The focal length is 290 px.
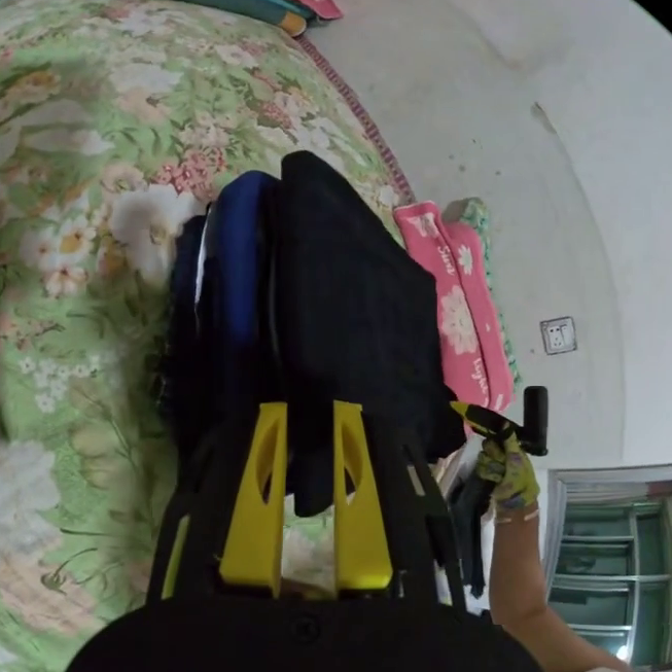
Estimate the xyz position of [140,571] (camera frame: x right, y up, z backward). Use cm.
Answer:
(-16.2, -18.3, -14.6)

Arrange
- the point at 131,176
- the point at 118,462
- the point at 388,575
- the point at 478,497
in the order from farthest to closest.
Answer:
1. the point at 478,497
2. the point at 131,176
3. the point at 118,462
4. the point at 388,575

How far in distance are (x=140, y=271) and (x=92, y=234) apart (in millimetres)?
60

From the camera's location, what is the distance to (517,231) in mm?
670

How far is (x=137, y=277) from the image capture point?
0.744 feet

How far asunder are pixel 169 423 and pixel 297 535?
7.44 inches

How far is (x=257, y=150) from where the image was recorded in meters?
0.389

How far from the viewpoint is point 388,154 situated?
75.5 centimetres

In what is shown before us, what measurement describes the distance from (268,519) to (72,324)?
0.232m

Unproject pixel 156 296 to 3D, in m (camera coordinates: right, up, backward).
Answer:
(-0.162, 0.043, -0.237)

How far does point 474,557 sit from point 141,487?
844 millimetres

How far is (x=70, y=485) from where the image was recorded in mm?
137

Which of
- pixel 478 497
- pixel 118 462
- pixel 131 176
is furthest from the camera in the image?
pixel 478 497

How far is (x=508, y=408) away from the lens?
2.634 feet

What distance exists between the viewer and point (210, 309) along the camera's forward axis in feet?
0.626

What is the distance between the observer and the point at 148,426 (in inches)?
7.81

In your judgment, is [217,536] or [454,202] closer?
[217,536]

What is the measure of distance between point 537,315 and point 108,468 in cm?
91.8

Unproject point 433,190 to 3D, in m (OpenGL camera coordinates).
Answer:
(0.271, 0.415, -0.756)

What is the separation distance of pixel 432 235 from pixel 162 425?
0.648 metres

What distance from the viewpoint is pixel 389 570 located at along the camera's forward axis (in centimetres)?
5.2

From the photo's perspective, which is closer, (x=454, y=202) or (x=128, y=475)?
(x=128, y=475)

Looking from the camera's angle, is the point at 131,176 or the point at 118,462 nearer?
the point at 118,462
